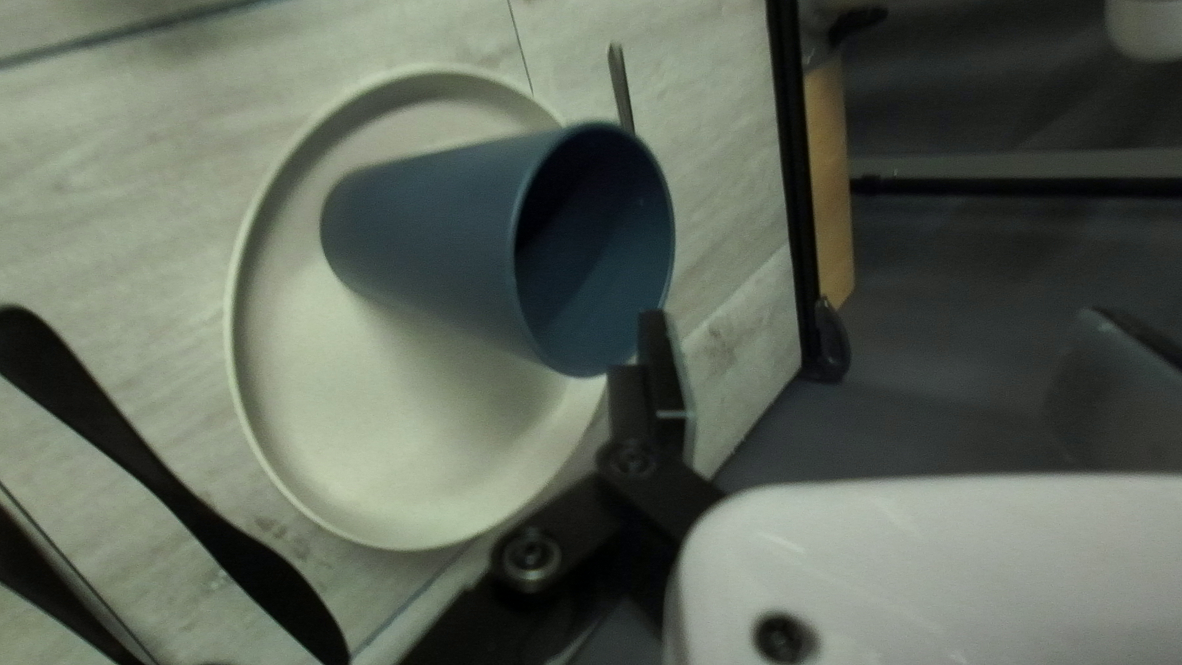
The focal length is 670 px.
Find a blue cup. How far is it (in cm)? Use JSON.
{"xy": [506, 234], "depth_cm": 20.6}
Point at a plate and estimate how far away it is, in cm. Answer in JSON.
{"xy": [416, 428], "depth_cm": 36.6}
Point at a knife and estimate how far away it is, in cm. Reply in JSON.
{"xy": [43, 368], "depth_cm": 24.4}
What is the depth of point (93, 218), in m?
0.25
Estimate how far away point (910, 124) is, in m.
0.89
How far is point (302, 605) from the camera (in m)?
0.34
